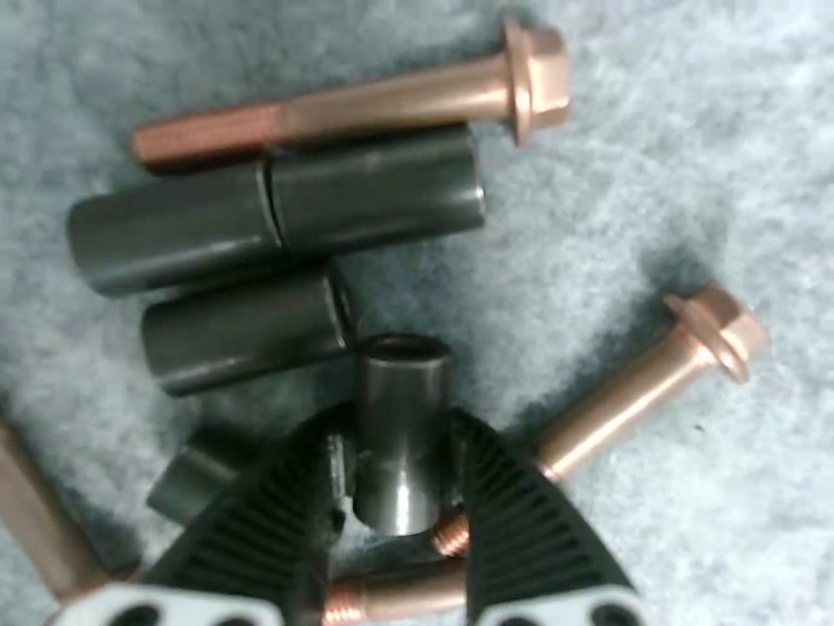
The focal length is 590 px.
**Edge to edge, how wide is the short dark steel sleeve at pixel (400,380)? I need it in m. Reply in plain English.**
The real width of the short dark steel sleeve at pixel (400,380) is roughly 0.016m.

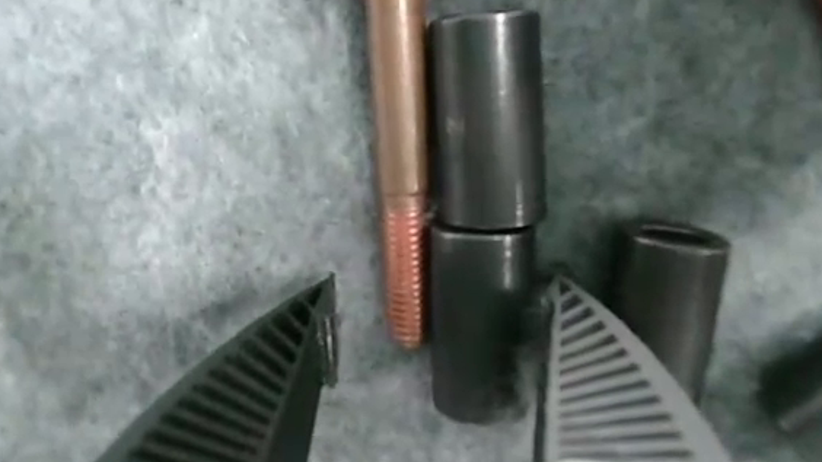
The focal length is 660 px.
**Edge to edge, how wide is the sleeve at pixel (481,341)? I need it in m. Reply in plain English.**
The real width of the sleeve at pixel (481,341) is roughly 0.016m.

